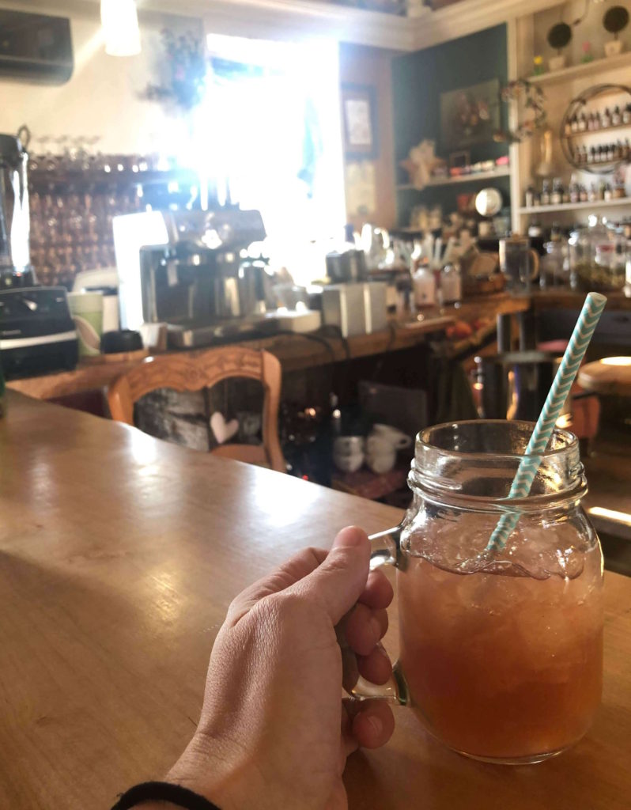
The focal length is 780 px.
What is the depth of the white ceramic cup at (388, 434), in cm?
275.0
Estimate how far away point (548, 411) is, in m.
0.437
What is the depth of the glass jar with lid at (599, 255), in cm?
329.7
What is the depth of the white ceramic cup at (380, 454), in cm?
274.2
